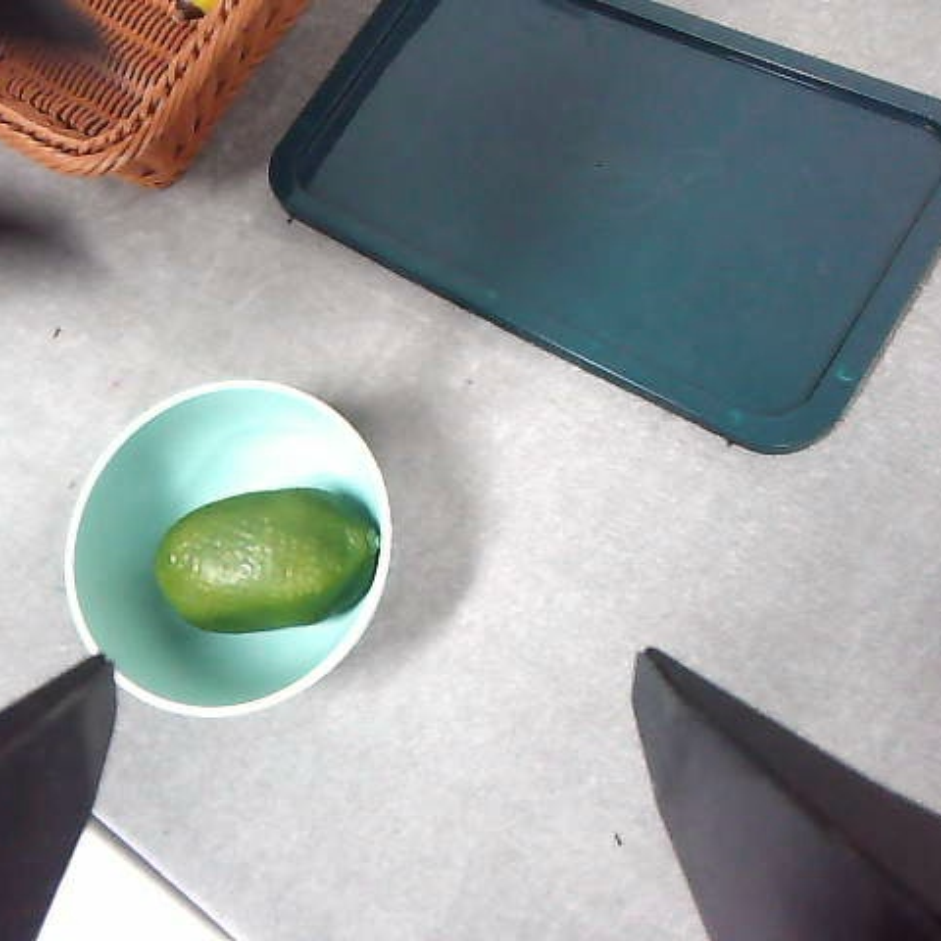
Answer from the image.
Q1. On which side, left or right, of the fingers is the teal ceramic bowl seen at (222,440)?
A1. left

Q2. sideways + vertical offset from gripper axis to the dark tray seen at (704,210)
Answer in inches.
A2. 5.3 right / 1.5 up

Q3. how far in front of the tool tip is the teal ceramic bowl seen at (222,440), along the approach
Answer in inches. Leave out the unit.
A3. 9.0

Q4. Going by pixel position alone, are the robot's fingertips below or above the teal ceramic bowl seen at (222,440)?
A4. below

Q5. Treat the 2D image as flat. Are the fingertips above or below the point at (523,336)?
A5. below

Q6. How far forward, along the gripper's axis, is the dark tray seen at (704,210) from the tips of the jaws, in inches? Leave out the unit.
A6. 10.8

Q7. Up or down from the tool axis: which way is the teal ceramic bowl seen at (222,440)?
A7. down

